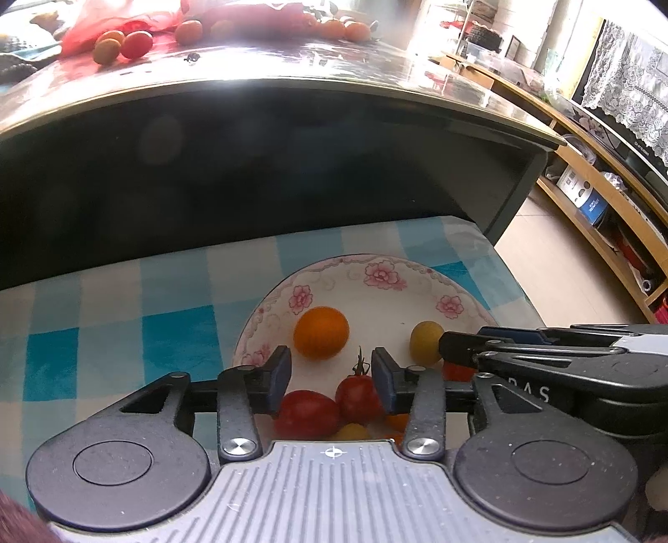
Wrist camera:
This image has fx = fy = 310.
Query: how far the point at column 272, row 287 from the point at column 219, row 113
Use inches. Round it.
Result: I get 5 inches.
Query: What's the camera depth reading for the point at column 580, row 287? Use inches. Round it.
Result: Close to 32 inches.
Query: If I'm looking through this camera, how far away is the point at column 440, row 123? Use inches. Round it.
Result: About 8 inches from the camera.
